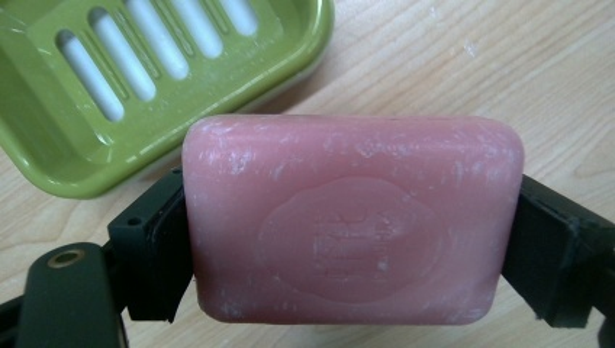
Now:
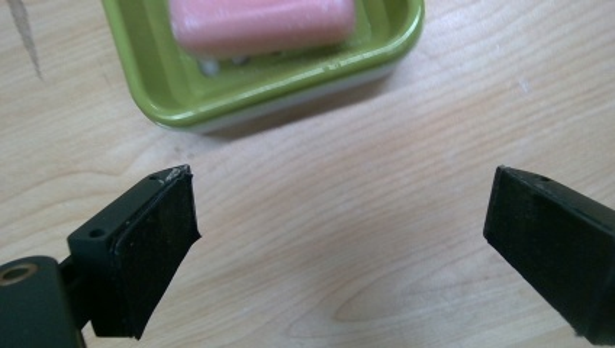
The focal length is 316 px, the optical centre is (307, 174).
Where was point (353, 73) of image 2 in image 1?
[261, 93]
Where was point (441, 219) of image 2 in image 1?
hidden
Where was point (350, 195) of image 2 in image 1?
hidden
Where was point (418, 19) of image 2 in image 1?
[321, 13]
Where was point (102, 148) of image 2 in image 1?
[28, 216]
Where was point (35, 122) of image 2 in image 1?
out of view
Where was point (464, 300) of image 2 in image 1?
hidden
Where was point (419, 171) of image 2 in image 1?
hidden
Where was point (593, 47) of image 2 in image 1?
out of view
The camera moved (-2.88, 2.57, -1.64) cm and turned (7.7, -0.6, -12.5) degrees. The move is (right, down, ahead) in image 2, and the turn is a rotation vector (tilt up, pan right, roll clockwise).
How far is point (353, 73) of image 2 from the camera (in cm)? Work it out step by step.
In image 1: (261, 93)
Lens distortion: small
Without the rotation = (261, 93) rotated by (-7.7, 0.6, 12.5) degrees = (279, 129)
Parallax in x = 279 - 353 = -74 px
Pixels from centre = 279 - 307 = -28 px
Depth = (focal length · move right - pixels from centre · move ahead) / parallax = (316 · (-2.88) - (-28) · (-1.64)) / (-74) = (-910.08 - 45.92) / (-74) = -956 / (-74) = 12.9 cm
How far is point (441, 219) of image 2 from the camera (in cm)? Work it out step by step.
In image 1: hidden, so can't triangulate
Depth ≈ 16.4 cm
